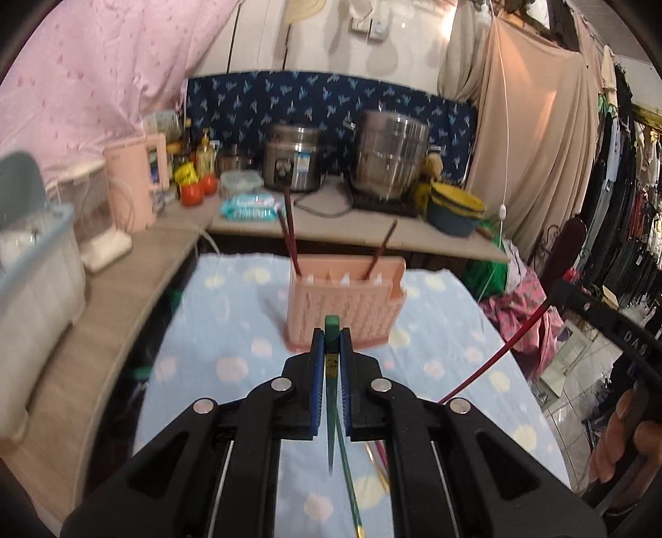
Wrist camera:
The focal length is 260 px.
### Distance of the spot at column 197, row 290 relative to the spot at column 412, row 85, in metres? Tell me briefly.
Estimated: 1.350 m.

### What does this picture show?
A black gripper holds a green stick in front of a pink basket on a table with a light blue spotted cloth, in a cluttered kitchen area.

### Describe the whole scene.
A table with a spotted light blue cloth holds a pink basket with dark sticks in it, and a black gripper in the foreground is holding a green stick. Behind the table, a counter carries metal cookers, bowls and bottles in front of a dark blue patterned cloth. Clothes hang along the right side, where a hand holds another black tool, and a pink curtain hangs at the upper left.

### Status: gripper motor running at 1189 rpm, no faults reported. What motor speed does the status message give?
The motor speed is 1189 rpm.

